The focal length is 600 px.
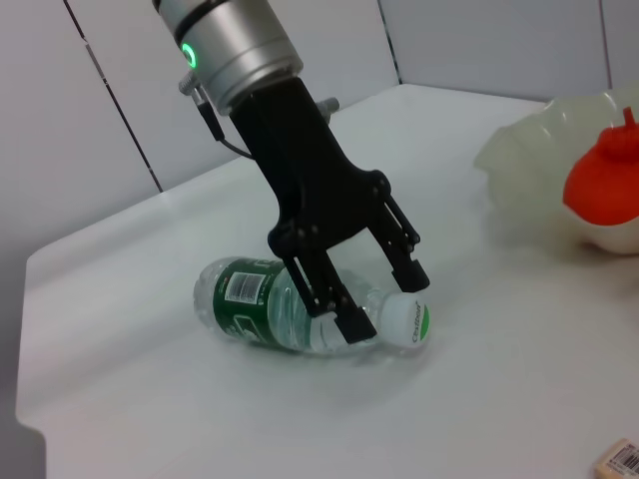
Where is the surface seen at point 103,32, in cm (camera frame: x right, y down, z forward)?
(-28.3, -26.5, 77.5)

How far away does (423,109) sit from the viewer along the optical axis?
797 mm

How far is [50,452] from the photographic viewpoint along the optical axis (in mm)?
413

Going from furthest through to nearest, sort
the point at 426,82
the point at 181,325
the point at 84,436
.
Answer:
the point at 426,82
the point at 181,325
the point at 84,436

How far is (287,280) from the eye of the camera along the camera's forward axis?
0.40 metres

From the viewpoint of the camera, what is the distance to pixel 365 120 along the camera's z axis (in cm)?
84.0

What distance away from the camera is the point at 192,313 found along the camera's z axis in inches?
20.44

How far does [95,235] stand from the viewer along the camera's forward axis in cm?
78.3

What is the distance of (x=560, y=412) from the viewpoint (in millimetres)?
304

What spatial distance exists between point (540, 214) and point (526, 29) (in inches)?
10.97

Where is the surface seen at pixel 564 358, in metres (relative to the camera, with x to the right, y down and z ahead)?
(0.131, 0.065, 0.336)

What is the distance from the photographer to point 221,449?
36.1cm

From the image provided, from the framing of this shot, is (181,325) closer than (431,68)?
Yes

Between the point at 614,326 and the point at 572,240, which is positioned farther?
the point at 572,240

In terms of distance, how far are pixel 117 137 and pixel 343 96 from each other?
0.33 metres

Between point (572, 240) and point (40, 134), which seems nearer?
point (572, 240)

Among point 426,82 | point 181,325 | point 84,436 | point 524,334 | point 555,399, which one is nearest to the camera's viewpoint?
point 555,399

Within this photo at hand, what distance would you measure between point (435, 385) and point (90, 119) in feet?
2.08

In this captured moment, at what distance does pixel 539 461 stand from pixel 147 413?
25.8 cm

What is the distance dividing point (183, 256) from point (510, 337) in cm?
37.4

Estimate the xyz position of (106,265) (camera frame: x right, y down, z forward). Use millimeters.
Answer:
(-245, 28, 679)

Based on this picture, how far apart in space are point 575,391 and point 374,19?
2.329 ft

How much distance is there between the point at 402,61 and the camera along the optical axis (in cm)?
90.8
